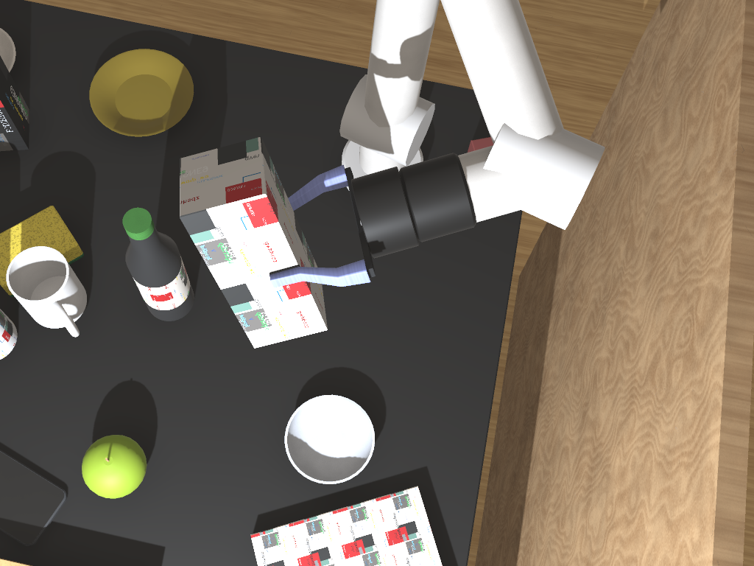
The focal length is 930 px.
| distance to the plate located at (141, 92) minus distance to the bottle located at (157, 267) | 26 cm. |
| the bowl located at (329, 439) camera range | 113 cm. |
| distance camera to the box located at (250, 240) | 82 cm. |
| distance camera to pixel (192, 29) | 210 cm. |
| nearer of pixel (20, 468) and pixel (287, 158) | Pixel (20, 468). |
| pixel (687, 197) range from camera | 84 cm. |
